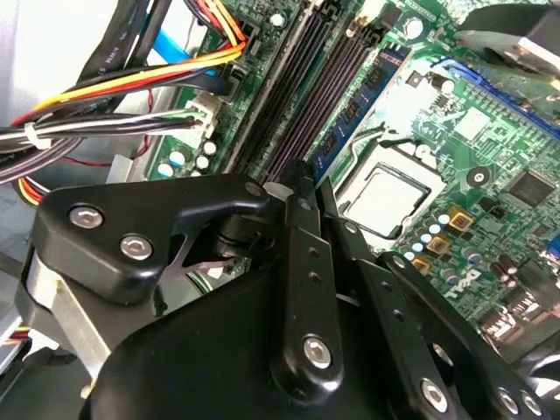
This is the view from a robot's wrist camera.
Find the square metal CPU socket and give the pixel. Answer: 385,197
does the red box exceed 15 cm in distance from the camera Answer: I can't tell, because I don't see any red box.
